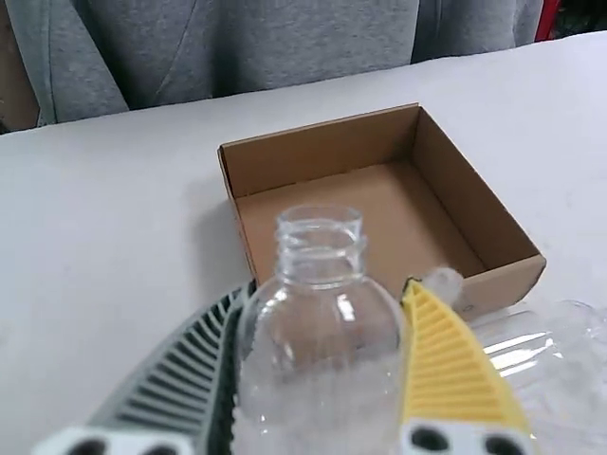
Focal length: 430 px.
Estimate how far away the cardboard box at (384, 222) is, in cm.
33.8
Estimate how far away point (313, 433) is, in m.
0.103
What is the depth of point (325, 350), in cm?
10.2
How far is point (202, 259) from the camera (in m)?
0.329
